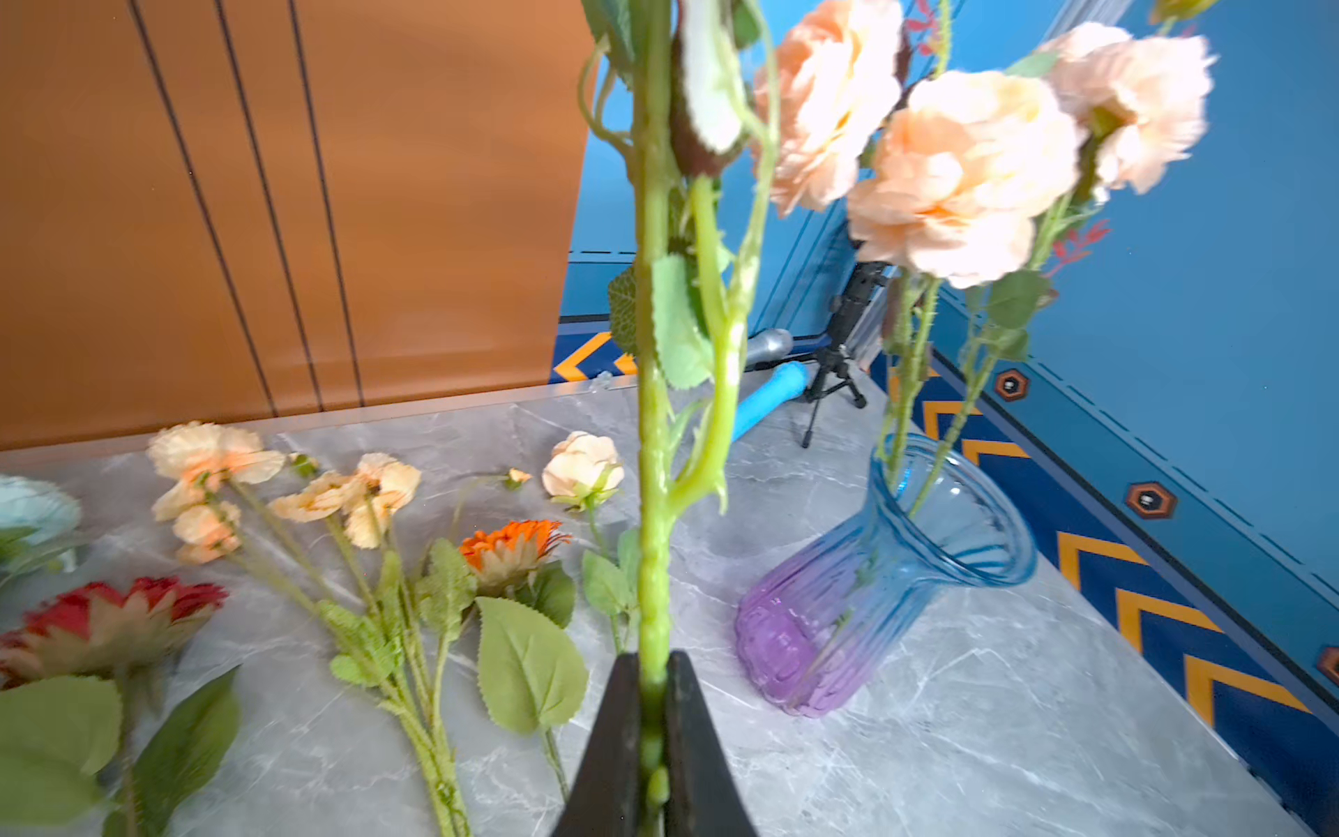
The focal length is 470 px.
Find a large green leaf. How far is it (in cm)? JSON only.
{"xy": [532, 669], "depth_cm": 31.8}
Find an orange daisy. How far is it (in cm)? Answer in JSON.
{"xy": [509, 553], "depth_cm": 34.2}
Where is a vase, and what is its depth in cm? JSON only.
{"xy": [820, 623], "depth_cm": 33.3}
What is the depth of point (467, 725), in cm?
32.2
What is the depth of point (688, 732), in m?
0.07
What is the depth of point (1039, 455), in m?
0.67
